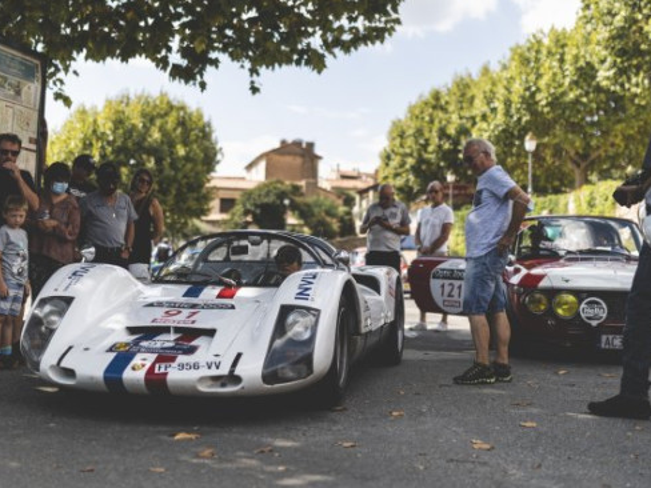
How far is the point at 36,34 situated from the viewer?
374 inches

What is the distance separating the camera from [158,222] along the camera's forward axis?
813 cm

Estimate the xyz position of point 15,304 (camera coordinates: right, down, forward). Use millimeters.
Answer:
(-2378, 466, 6023)

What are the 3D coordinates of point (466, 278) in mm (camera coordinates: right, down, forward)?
(1034, 251, 5949)

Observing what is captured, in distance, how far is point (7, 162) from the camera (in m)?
6.12

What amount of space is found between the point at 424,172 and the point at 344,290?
42627 millimetres

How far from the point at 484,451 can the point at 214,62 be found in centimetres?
713

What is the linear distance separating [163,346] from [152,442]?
70cm

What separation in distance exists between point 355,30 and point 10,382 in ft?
20.4

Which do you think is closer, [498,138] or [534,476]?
[534,476]

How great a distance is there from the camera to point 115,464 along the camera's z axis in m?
3.46

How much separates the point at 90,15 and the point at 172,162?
113 ft

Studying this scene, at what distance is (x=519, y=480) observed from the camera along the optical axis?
3.41 meters

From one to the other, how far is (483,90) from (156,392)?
122 ft

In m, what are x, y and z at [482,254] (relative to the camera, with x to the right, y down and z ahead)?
(1.13, 0.07, 5.82)

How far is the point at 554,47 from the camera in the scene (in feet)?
111

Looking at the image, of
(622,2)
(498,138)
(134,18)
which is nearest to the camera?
(134,18)

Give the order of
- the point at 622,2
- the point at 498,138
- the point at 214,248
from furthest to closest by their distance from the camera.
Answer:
1. the point at 498,138
2. the point at 622,2
3. the point at 214,248

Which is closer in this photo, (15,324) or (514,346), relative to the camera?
(15,324)

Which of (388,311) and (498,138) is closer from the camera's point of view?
(388,311)

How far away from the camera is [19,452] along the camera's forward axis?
3.61m

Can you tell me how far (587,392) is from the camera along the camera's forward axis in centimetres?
562

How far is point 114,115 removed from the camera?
142 ft
